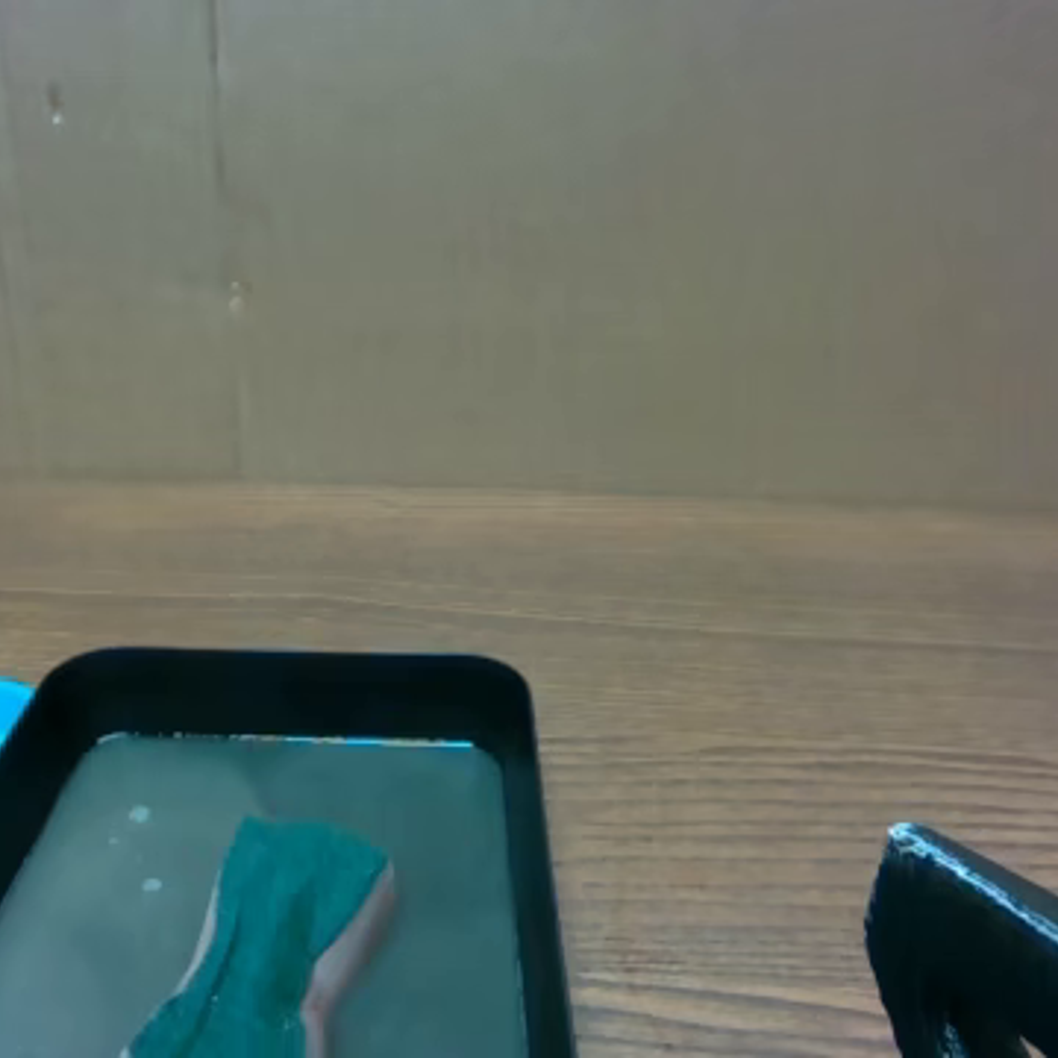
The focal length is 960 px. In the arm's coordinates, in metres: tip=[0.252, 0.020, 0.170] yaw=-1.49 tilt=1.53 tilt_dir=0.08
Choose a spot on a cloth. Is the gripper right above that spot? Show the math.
Cloth: pixel (274, 927)
Spot straight below the gripper: below the picture
Gap right in the picture ≈ -0.038 m
Gap up in the picture ≈ 0.124 m
Picture right, in the arm's axes = (cos(yaw), sin(yaw)) = (cos(-1.49), sin(-1.49)) = (0.081, -0.997)
Picture up, in the arm's axes = (-sin(yaw), cos(yaw)) = (0.997, 0.081)
Move = gap right * picture right + gap up * picture up = -0.038 * (0.081, -0.997) + 0.124 * (0.997, 0.081) = (0.121, 0.048) m
New position = tip + move = (0.252, 0.020) + (0.121, 0.048) = (0.373, 0.068) m
Distance to move = sqrt(0.121^2 + 0.048^2) = 0.130 m
Lined up (within 0.02 m)? 0.130 >= 0.02, so no
